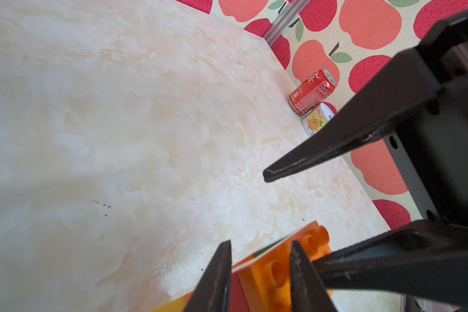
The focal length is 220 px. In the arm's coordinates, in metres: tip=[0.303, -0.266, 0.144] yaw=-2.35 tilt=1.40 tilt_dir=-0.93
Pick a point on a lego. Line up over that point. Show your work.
Lego: at (271, 278)
Spot straight below the gripper: (259, 250)
Error right in the picture ≈ 0.003 m
Error up in the picture ≈ -0.009 m
Picture right, in the arm's axes = (cos(yaw), sin(yaw)) = (cos(-2.35), sin(-2.35)) = (-0.703, -0.711)
Picture up, in the arm's axes = (-sin(yaw), cos(yaw)) = (0.711, -0.703)
Move = error right × picture right + error up × picture up = 0.003 × (-0.703, -0.711) + (-0.009) × (0.711, -0.703) = (-0.009, 0.004) m
New position = tip + move = (0.303, -0.266) + (-0.009, 0.004) = (0.294, -0.262) m
Distance to move = √((-0.009)² + 0.004²) = 0.010 m
Lined up before moving (within 0.02 m)? 0.010 < 0.02, so yes
